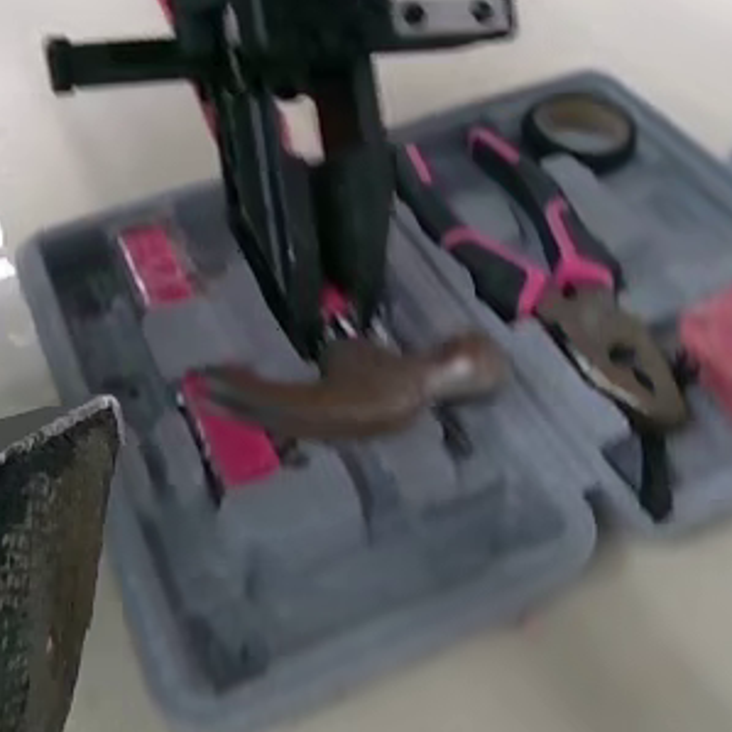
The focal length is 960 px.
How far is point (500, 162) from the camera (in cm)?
36.3
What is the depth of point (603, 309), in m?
0.309
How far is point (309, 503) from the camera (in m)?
0.267
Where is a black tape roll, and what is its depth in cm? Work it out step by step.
Pixel: (581, 130)
Edges: (525, 115), (634, 142)
Size in pixels = √((634 - 525)² + (142 - 115)²) = 112 px
True size ≈ 4.4 cm
Distance from the camera = focal length × true size / size in pixels = 960 × 4.4 / 112 = 37.7 cm
